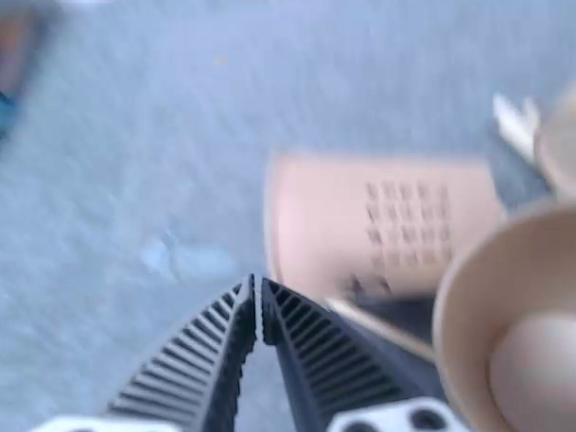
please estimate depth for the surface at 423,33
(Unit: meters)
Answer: Roughly 0.297 meters.
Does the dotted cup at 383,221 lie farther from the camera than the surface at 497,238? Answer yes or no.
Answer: Yes
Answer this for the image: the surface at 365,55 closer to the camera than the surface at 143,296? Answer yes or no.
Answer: No
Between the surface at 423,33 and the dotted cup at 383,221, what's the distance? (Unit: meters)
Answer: Approximately 0.190 meters.
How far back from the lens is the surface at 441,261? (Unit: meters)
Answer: I'd estimate 0.168 meters.
